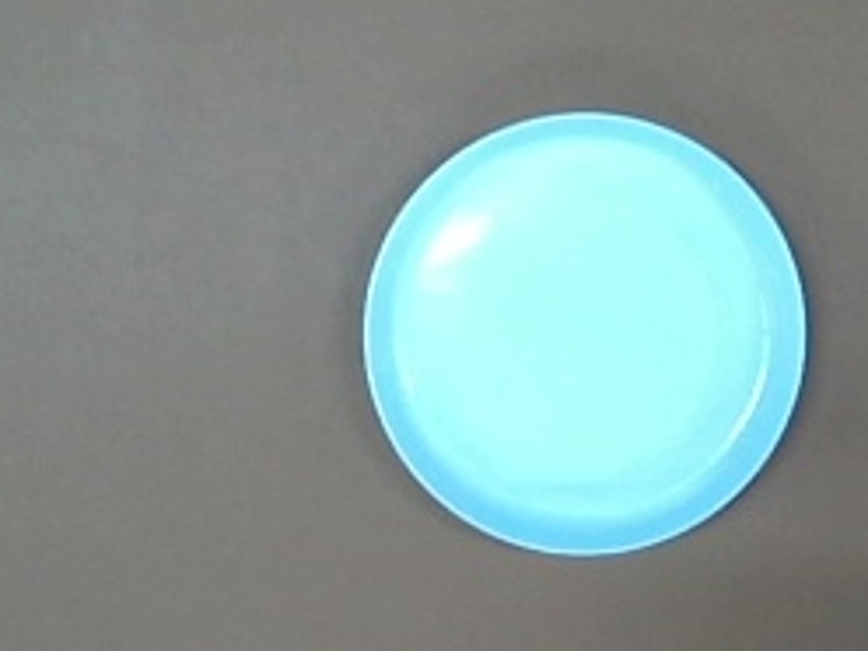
Input: Confirm or deny: the light blue plate seen at (582,327) is wider than 0.09 metres.
Output: Yes.
